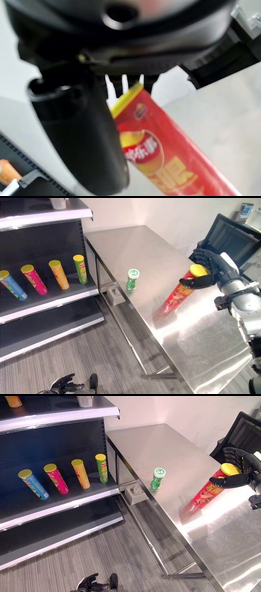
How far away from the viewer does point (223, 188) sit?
4.7in.
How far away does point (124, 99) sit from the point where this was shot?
4.4in.
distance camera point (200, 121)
14.1in.
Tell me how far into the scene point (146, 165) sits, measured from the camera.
4.5in.
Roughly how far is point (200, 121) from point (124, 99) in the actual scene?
12.9in.
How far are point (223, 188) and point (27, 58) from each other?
7.2in.
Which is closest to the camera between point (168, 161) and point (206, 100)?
Point (168, 161).
